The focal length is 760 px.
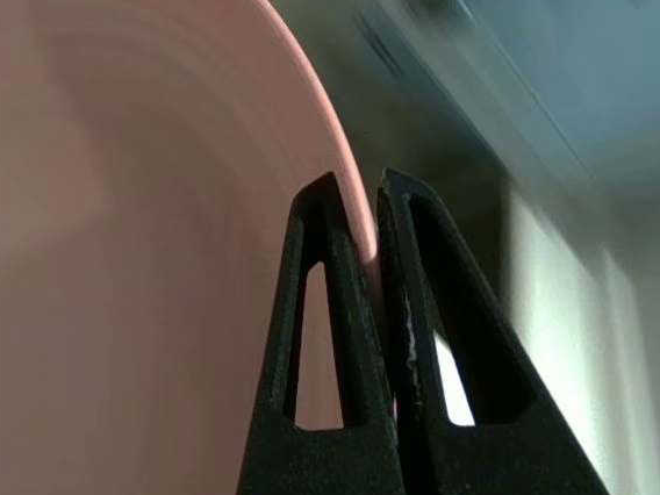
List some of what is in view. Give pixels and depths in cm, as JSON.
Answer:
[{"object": "large pink plate", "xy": [7, 268], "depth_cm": 18.2}]

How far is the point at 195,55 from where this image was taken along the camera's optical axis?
0.147 meters

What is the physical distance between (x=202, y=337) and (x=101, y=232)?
3.9 cm

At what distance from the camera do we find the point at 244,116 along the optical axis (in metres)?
0.143

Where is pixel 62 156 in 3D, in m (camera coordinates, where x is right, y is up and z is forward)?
(-0.063, 0.022, 0.176)

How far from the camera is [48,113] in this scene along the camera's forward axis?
0.176 metres

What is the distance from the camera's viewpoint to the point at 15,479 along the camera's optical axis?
0.172m

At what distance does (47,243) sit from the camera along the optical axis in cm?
17.8

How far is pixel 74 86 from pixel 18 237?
0.132 ft

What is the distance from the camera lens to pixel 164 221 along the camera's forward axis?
16.1cm

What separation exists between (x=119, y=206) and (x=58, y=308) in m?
0.029

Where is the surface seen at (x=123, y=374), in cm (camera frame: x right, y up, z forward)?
(-4.5, -2.7, 16.3)

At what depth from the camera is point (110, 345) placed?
165 millimetres

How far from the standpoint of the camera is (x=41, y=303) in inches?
6.95
